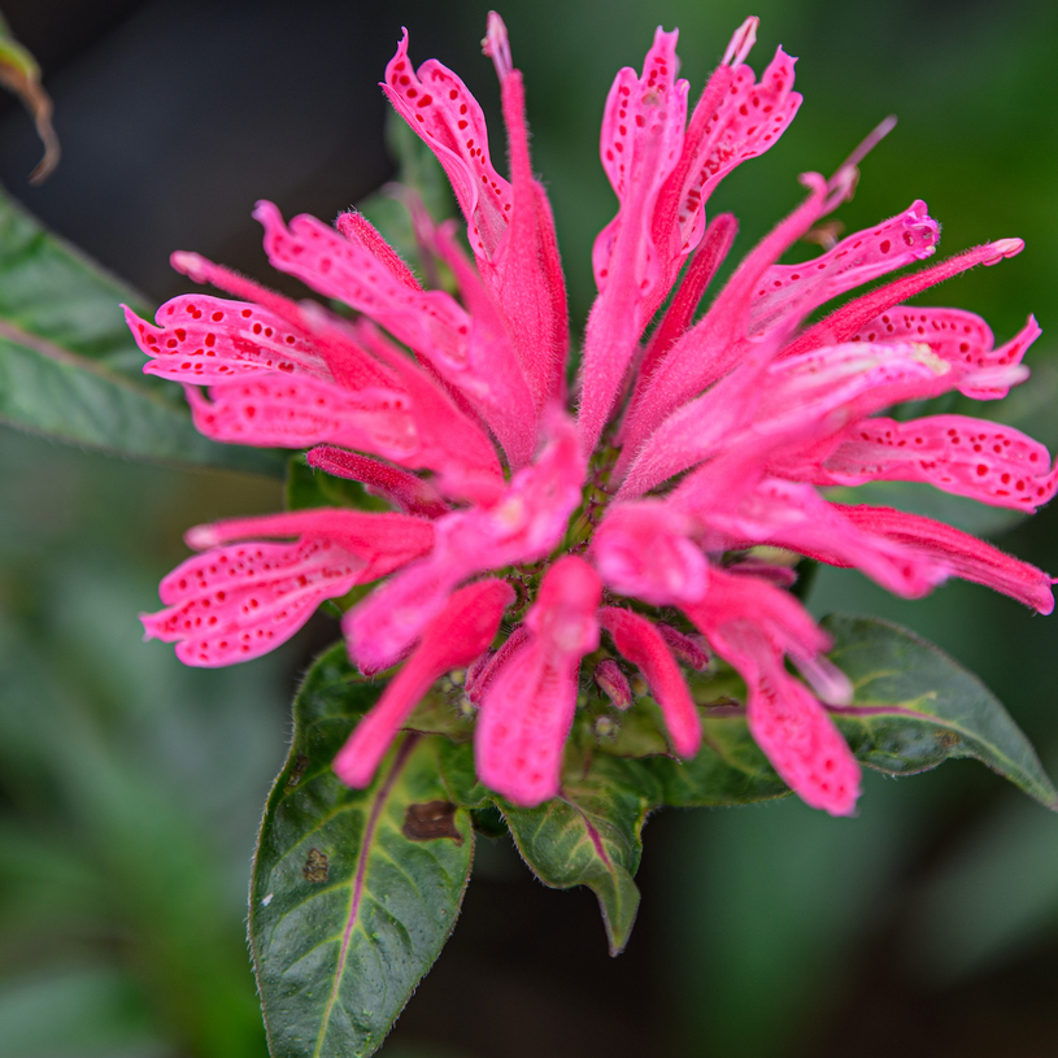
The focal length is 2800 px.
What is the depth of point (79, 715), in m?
0.252
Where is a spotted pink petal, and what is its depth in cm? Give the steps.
Pixel: (273, 577)
Opposite edges: (146, 626), (427, 521)
Size in pixels = √((427 - 146)² + (626 - 521)²) = 300 px
Physical size ≈ 1.8 cm
Distance from the camera = focal length × physical size / size in pixels = 2800 × 1.8 / 300 = 16.8 cm
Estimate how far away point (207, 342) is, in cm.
16.7
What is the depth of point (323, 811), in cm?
16.4
